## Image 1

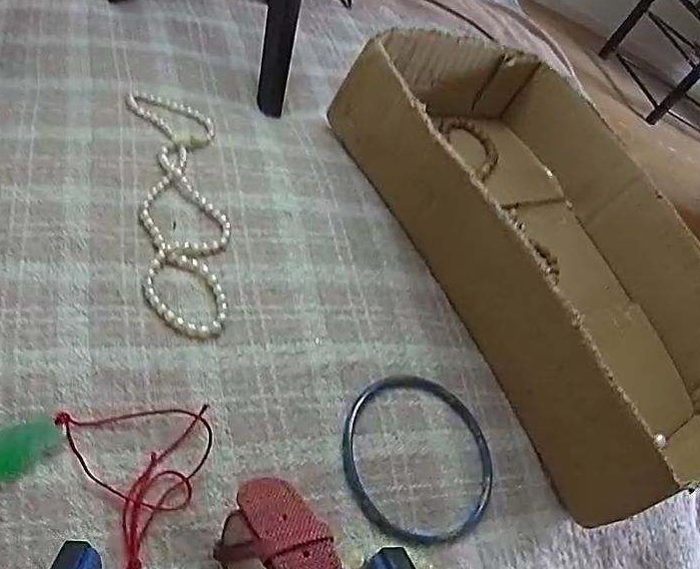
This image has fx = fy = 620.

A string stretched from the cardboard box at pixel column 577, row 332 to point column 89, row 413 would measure one hundred eighty-three millimetres.
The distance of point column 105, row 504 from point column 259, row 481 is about fifty-three millimetres.
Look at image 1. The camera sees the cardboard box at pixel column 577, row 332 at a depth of two hundred thirty millimetres.
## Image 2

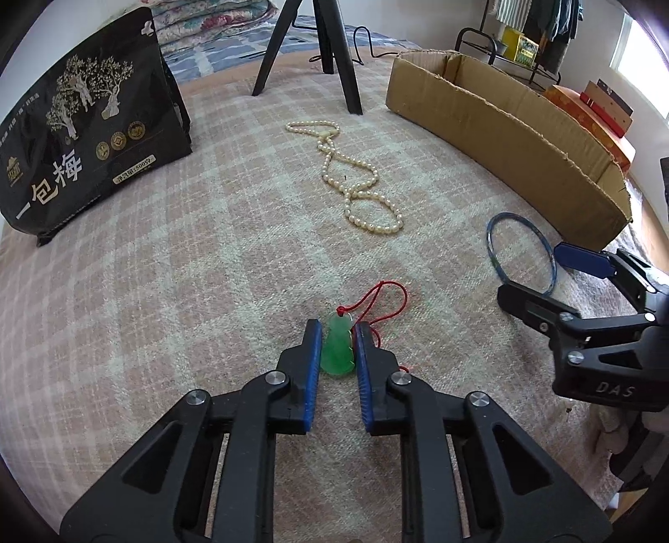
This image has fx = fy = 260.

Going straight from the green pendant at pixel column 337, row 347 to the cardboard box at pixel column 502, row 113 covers one hundred ninety-four millimetres.
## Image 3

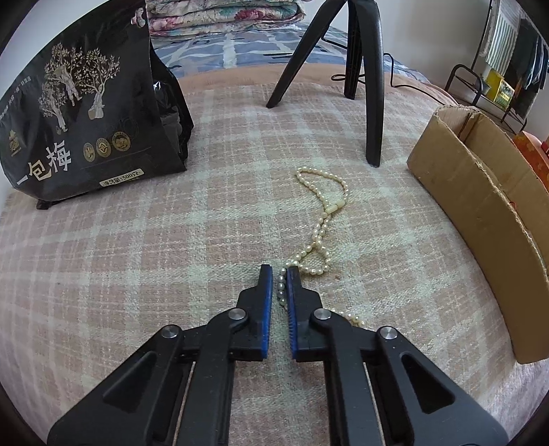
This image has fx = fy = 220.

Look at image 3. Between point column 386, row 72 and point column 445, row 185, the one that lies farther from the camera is point column 386, row 72.
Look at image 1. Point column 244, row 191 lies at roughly two hundred eighty millimetres from the camera.
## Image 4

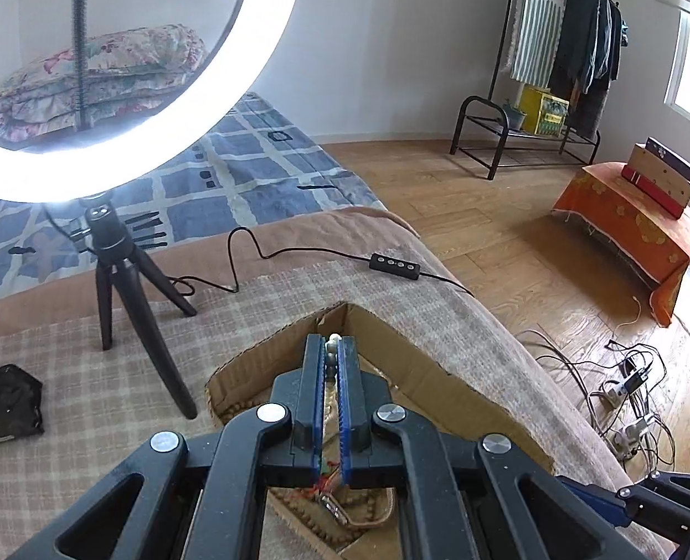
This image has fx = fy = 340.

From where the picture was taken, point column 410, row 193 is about one thousand three hundred sixty-three millimetres away.
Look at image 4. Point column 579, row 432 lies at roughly two hundred ninety-six millimetres from the camera.
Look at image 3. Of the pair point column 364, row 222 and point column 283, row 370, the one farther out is point column 364, row 222.
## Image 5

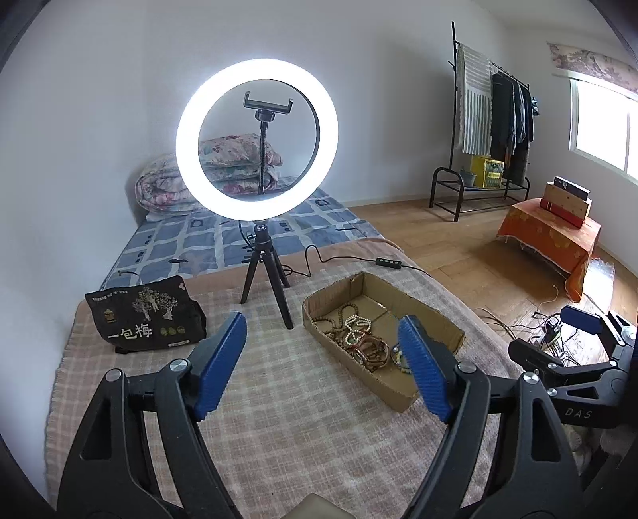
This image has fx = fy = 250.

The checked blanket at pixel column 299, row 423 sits two hundred ninety millimetres from the camera.
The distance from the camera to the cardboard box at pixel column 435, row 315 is three hundred ninety-six millimetres.
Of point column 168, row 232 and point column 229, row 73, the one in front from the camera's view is point column 229, row 73.
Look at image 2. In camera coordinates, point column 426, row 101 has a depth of one hundred eighty-five millimetres.
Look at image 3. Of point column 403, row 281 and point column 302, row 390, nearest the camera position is point column 302, row 390.
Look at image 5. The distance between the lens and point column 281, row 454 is two hundred forty-five millimetres.
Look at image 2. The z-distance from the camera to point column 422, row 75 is one hundred sixty-seven millimetres.
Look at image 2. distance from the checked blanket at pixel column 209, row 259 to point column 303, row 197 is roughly seventy-one millimetres
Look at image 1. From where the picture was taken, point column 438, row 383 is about two hundred sixty-six millimetres away.
